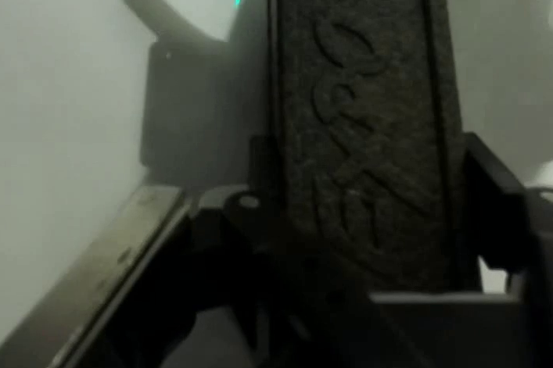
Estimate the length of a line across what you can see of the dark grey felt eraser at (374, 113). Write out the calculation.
Real span ≈ 4.9 cm
Opposite edges: (272, 124), (458, 105)
Span in the image = √((458 − 272)² + (124 − 105)²) = 187 px
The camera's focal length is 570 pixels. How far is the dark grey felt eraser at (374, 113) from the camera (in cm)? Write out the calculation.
Depth = focal length × real span ÷ span in the image = 570 × 4.9 ÷ 187 = 14.9 cm
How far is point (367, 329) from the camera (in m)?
0.078
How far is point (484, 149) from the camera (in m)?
0.150
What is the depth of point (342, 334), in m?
0.077
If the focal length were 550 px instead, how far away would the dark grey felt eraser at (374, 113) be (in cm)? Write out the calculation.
Depth = focal length × real span ÷ span in the image = 550 × 4.9 ÷ 187 = 14.4 cm
